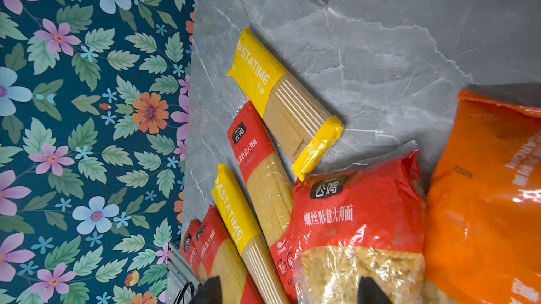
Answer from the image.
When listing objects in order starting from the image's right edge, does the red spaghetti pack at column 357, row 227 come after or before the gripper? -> before
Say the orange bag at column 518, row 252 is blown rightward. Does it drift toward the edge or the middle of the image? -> the edge
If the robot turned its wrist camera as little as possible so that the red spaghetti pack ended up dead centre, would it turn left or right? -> right
